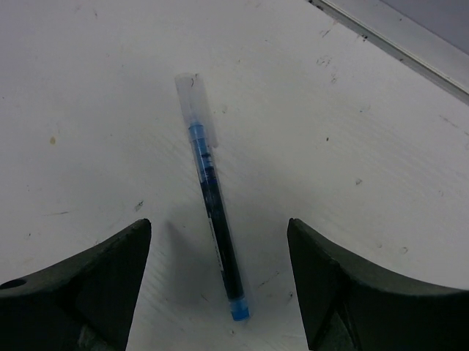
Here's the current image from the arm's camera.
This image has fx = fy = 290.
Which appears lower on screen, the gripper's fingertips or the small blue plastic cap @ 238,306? the small blue plastic cap @ 238,306
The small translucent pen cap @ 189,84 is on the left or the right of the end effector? left
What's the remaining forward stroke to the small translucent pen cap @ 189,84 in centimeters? 7.8
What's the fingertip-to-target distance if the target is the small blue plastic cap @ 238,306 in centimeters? 4.8
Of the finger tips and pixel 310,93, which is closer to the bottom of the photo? the finger tips
